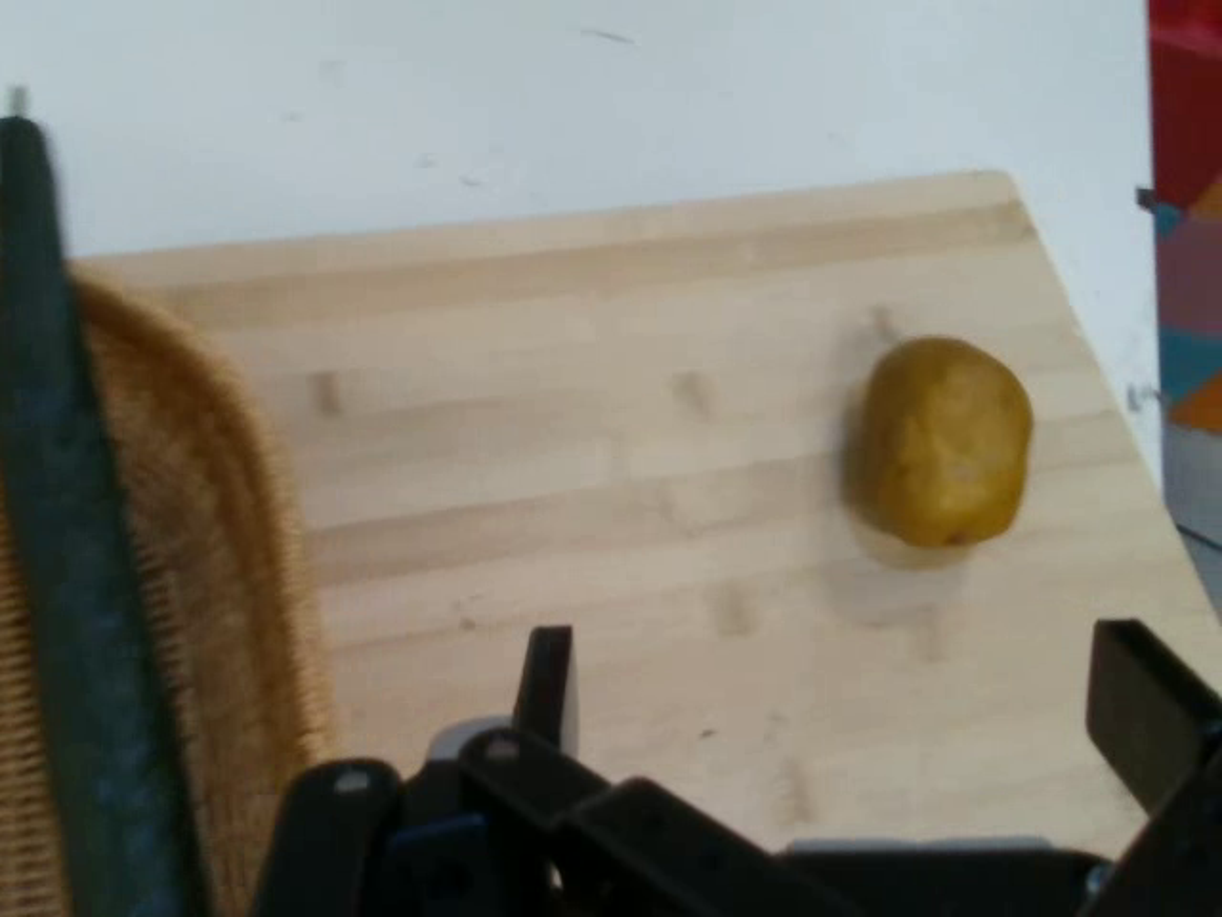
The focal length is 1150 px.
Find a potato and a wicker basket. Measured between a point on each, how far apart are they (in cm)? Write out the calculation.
Potato: at (940, 440), depth ≈ 44.0 cm
Wicker basket: at (212, 575), depth ≈ 40.6 cm
Gap in the image plane ≈ 26.9 cm
Depth gap = 44.0 − 40.6 = 3.4 cm
Distance = √(gap in the image plane² + depth gap²) = √(26.9² + 3.4²) = 27.1 cm
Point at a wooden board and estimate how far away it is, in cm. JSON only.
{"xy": [631, 480], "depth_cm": 47.7}
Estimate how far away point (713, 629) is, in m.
0.452
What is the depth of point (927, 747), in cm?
44.0
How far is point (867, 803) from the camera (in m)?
0.428
